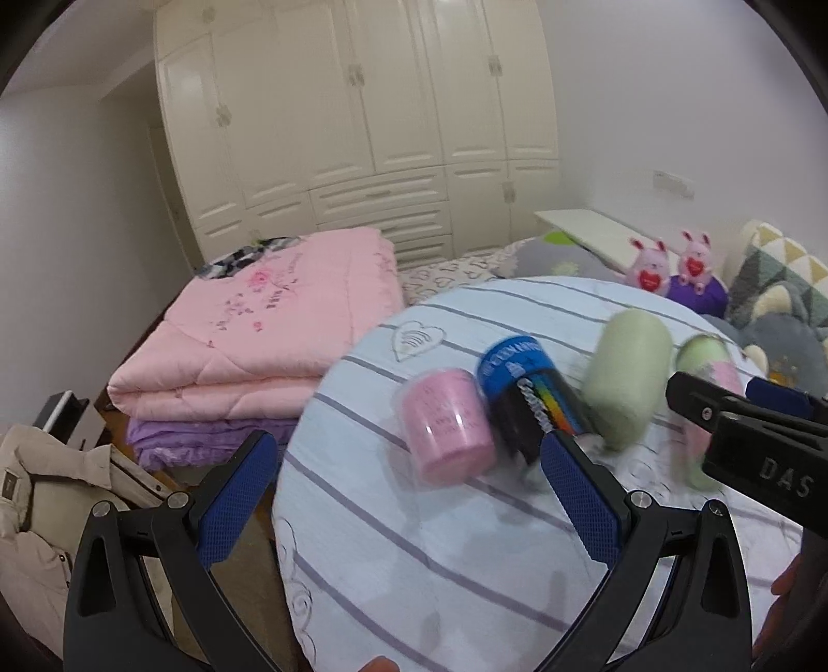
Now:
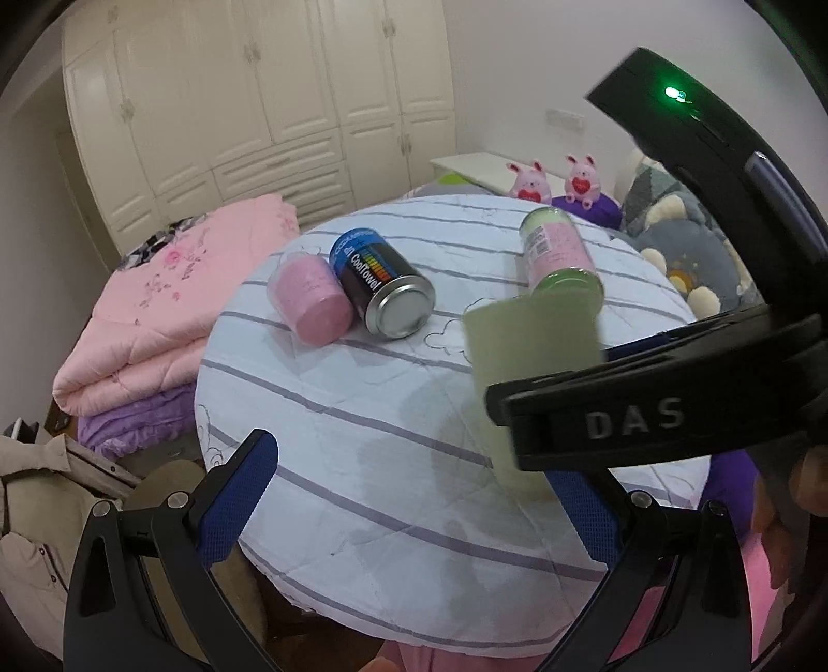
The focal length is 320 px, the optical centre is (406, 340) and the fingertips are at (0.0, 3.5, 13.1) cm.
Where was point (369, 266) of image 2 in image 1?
[545, 406]
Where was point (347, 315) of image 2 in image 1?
[492, 453]
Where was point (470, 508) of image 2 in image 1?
out of view
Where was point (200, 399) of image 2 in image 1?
[282, 510]
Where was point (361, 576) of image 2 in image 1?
out of view
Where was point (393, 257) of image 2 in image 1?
[569, 395]
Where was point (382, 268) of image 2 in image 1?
[561, 412]
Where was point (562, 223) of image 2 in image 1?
[727, 360]
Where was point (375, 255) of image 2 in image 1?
[552, 389]
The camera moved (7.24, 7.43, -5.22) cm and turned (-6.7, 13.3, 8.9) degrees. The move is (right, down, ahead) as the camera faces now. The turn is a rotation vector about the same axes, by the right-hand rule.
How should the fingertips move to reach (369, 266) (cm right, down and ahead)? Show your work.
Same point in image 1: (545, 406)
Lens distortion: too large to triangulate
Estimated depth ~ 26.6 cm
Right of the camera = (x - centre x) * depth / focal length = (369 - 406) * 26.6 / 320 = -3.1 cm
Down from the camera = (y - centre y) * depth / focal length = (266 - 340) * 26.6 / 320 = -6.2 cm
From the fingertips = (right, down, depth) - fingertips = (-3.1, -6.2, 26.6) - (0.0, 3.5, 13.1) = (-3.1, -9.7, 13.5) cm
Between the fingers? no
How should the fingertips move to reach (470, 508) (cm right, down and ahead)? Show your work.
Same point in image 1: out of view, so can't triangulate
Estimated depth ~ 17.1 cm
Right of the camera ~ 3.9 cm
Down from the camera ~ 10.2 cm
From the fingertips = (right, down, depth) - fingertips = (3.9, 10.2, 17.1) - (0.0, 3.5, 13.1) = (3.9, 6.7, 4.0) cm
Between the fingers? no
